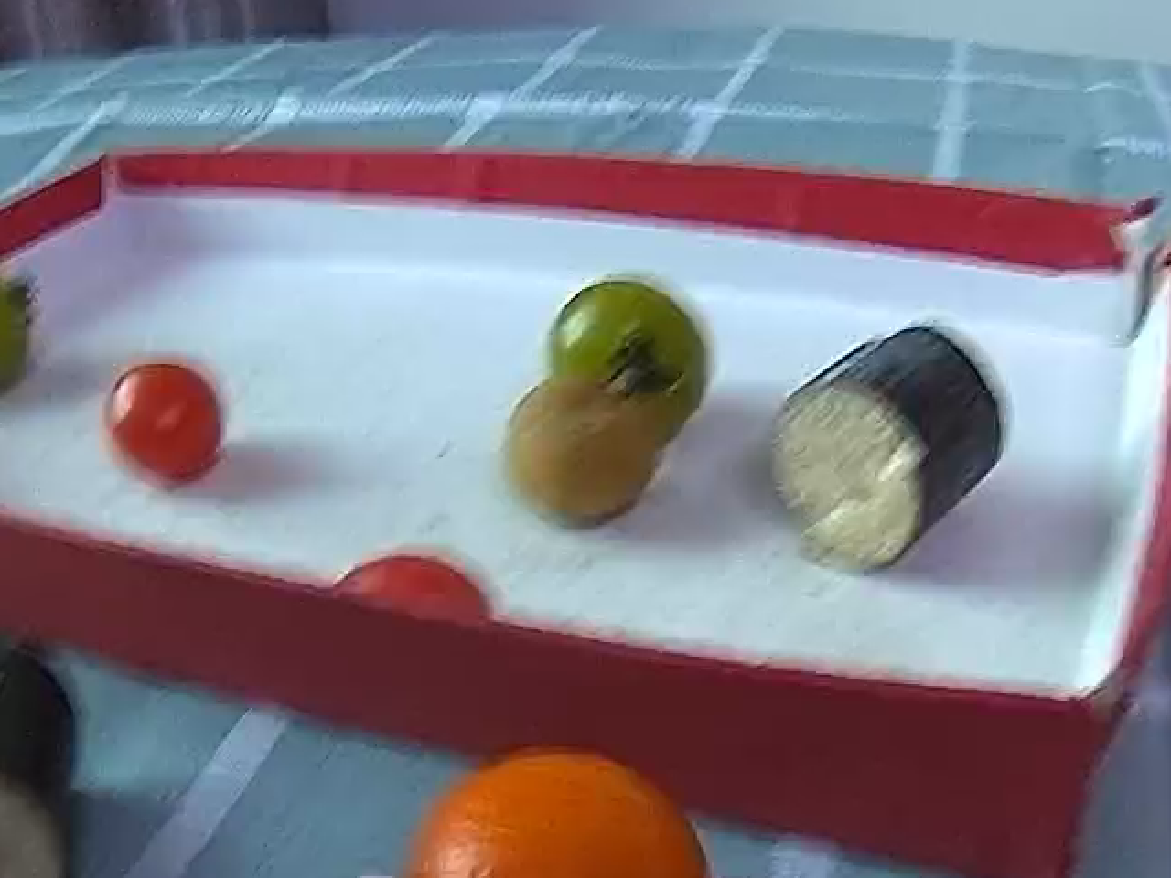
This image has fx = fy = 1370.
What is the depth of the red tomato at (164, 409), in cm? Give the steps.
Physical span ≈ 2.6 cm
Opposite edges: (164, 361), (164, 481)
Apparent span = 481 − 361 = 120 px
Depth = focal length × physical span / apparent span = 1370 × 2.6 / 120 = 29.7 cm
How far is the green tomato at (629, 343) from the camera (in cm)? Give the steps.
Physical span ≈ 3.3 cm
Opposite edges: (563, 307), (706, 385)
Apparent span = √((706 − 563)² + (385 − 307)²) = 163 px
Depth = focal length × physical span / apparent span = 1370 × 3.3 / 163 = 27.7 cm
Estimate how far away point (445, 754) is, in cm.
21.0
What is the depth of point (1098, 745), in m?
0.162
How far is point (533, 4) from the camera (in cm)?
124.5
